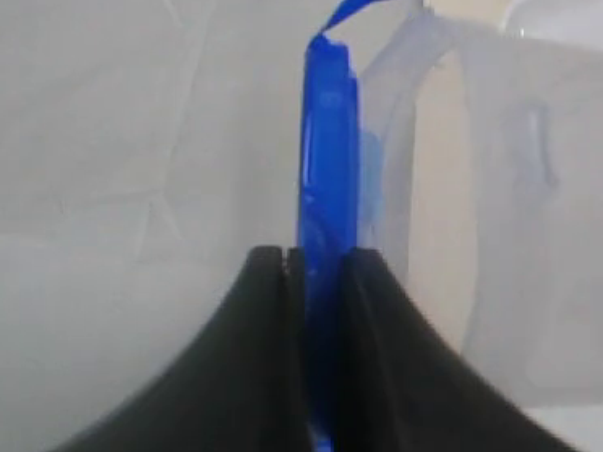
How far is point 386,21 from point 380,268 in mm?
488

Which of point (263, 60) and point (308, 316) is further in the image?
point (263, 60)

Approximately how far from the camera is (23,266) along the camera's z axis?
0.51 metres

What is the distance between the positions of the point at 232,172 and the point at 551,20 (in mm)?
239

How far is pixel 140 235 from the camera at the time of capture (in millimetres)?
530

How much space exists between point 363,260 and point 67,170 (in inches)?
17.04

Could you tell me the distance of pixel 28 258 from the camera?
0.51 meters

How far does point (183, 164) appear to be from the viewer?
53.6 cm

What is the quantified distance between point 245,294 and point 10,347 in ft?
1.46

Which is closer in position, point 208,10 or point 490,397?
point 490,397

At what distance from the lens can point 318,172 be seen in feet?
0.41

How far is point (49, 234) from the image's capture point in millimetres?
512

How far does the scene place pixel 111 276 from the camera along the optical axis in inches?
20.68

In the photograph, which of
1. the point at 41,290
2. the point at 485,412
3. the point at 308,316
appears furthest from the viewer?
the point at 41,290

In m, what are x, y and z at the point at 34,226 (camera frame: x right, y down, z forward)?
(-0.166, -0.001, 0.509)

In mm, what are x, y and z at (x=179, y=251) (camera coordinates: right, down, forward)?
(-81, 17, 538)

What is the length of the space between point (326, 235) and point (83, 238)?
1.391 ft

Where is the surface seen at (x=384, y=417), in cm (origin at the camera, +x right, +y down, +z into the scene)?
(0.7, 1.7, 7.3)

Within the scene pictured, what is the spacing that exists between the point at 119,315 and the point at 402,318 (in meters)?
0.46

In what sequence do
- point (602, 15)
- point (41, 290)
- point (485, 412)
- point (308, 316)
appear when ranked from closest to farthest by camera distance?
point (485, 412), point (308, 316), point (602, 15), point (41, 290)

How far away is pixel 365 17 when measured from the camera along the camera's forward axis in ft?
1.87

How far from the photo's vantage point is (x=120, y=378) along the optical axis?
1.743ft

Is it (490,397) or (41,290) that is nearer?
(490,397)
